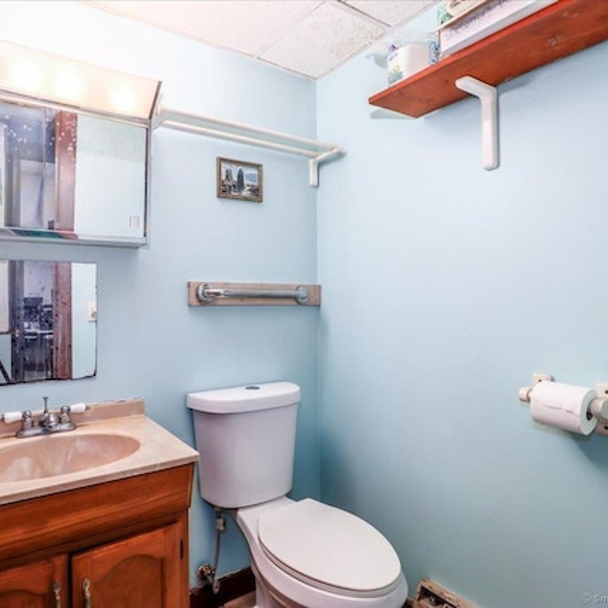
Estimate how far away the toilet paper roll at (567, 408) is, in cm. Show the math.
Edge pixels: (529, 407), (597, 420)
Physical span ~ 16.7 cm
Span in the image = sqrt((597 - 529)**2 + (420 - 407)**2) = 69 px
Focal length ~ 440 px
Distance = focal length * physical span / span in the image = 440 * 16.7 / 69 = 106.5 cm
